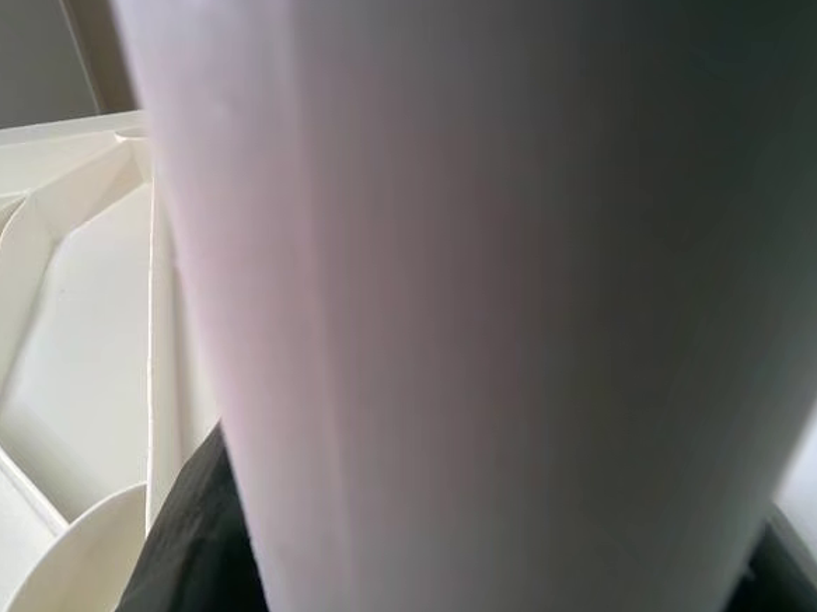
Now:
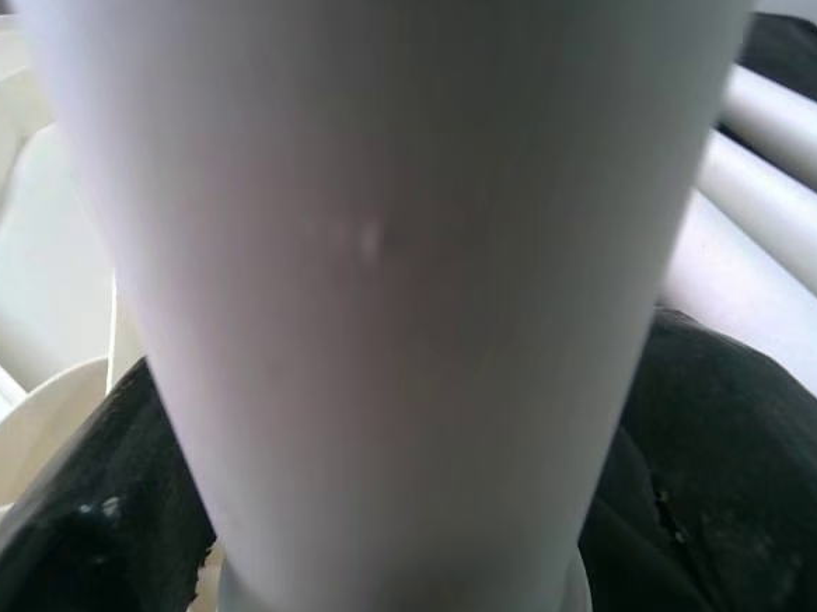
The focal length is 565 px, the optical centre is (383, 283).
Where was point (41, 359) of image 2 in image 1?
[82, 485]
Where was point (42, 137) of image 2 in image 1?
[74, 239]
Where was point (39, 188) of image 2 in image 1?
[73, 292]
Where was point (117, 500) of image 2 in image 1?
out of view
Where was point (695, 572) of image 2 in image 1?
out of view
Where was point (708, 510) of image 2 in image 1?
out of view
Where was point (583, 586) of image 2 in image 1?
out of view
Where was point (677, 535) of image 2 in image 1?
out of view
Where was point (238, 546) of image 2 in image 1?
out of view
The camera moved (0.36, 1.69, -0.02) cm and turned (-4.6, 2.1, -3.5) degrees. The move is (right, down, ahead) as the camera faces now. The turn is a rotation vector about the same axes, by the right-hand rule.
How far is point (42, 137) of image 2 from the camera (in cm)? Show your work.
Match in image 1: (74, 239)
Lens distortion: small
Without the rotation = (74, 239) rotated by (4.6, -2.1, 3.5) degrees = (48, 171)
Shift in y = 171 − 137 = 34 px
Pixels from centre = 171 − 283 = -112 px
Depth = (focal length × move down − pixels from centre × move ahead) / shift = (565 × 1.69 − (-112) × (-0.02)) / 34 = (954.85 − 2.24) / 34 = 952.61 / 34 = 28.0 cm
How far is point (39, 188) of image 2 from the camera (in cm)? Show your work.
Match in image 1: (73, 292)
Lens distortion: small
Without the rotation = (73, 292) rotated by (4.6, -2.1, 3.5) degrees = (46, 226)
Shift in y = 226 − 188 = 38 px
Pixels from centre = 226 − 283 = -57 px
Depth = (focal length × move down − pixels from centre × move ahead) / shift = (565 × 1.69 − (-57) × (-0.02)) / 38 = (954.85 − 1.14) / 38 = 953.71 / 38 = 25.1 cm
